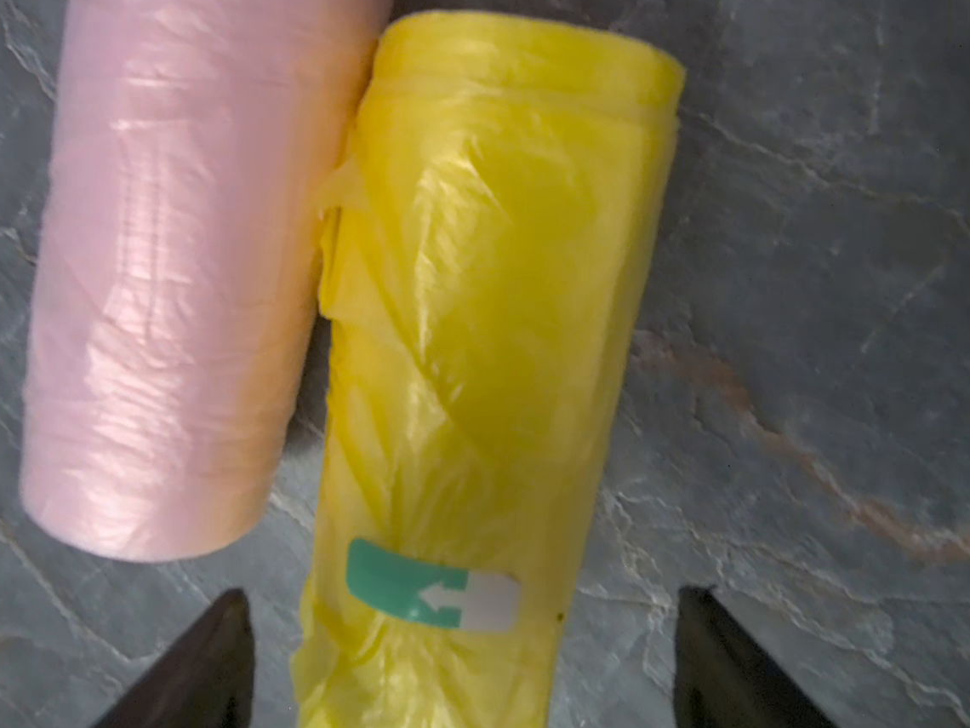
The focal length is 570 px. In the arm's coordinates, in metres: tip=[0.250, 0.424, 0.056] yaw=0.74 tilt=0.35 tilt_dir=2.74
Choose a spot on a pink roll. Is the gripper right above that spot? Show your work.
Pink roll: pixel (202, 203)
Going straight down, the gripper lands at: (458, 631)
Offset right in the image ≈ -0.041 m
Offset up in the image ≈ 0.066 m
Image right, in the arm's axes = (cos(yaw), sin(yaw)) = (cos(0.74), sin(0.74)) = (0.738, 0.674)
Image up, in the arm's axes = (-sin(yaw), cos(yaw)) = (-0.674, 0.738)
Move = offset right × image right + offset up × image up = -0.041 × (0.738, 0.674) + 0.066 × (-0.674, 0.738) = (-0.075, 0.021) m
New position = tip + move = (0.250, 0.424) + (-0.075, 0.021) = (0.175, 0.445) m
Distance to move = √((-0.075)² + 0.021²) = 0.078 m
Lined up (within 0.02 m)? 0.078 ≥ 0.02, so no
